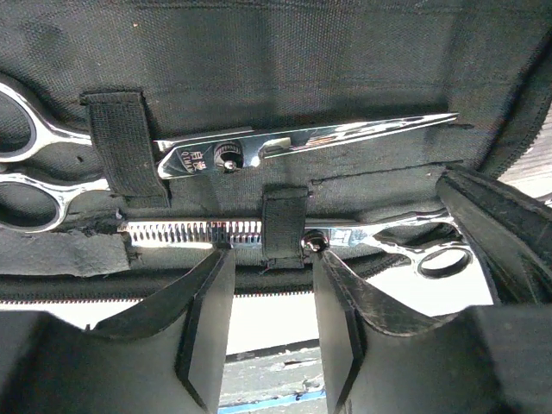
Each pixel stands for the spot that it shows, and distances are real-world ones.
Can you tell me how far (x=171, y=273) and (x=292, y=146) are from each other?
0.076 m

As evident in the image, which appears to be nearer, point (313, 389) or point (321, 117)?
point (321, 117)

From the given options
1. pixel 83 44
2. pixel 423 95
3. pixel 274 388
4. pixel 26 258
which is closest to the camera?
pixel 83 44

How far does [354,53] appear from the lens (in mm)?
101

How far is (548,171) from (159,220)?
5.95 inches

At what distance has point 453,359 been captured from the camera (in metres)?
0.037

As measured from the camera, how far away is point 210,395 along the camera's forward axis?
95mm

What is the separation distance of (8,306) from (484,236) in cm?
17.7

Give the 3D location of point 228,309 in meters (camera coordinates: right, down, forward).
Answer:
(-0.016, 0.034, 0.124)

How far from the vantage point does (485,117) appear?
0.396 feet

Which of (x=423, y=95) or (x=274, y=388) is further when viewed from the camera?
(x=274, y=388)

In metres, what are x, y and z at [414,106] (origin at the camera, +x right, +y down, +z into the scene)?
(0.043, -0.031, 0.114)

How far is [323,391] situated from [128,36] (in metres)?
0.242

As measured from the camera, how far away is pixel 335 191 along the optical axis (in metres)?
0.135

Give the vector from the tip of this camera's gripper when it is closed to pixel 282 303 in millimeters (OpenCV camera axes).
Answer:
(5, 29, 35)

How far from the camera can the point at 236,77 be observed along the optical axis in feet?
0.333

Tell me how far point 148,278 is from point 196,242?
1.14 inches

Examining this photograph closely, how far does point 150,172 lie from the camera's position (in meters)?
0.112

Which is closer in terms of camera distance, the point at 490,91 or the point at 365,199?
the point at 490,91

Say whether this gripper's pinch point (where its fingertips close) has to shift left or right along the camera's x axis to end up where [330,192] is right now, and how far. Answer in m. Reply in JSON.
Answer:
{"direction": "right", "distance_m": 0.022}

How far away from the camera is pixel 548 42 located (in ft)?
0.346

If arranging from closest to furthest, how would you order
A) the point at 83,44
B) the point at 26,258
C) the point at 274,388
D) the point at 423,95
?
the point at 83,44 → the point at 423,95 → the point at 26,258 → the point at 274,388

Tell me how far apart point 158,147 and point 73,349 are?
0.080 m

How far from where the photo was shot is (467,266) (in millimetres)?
166

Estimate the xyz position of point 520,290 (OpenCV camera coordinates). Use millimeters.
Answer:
(67, 23, 101)

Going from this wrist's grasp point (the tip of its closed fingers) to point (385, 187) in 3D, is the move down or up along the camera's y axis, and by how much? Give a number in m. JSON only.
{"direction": "up", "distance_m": 0.026}

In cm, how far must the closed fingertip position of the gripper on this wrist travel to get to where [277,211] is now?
2.3
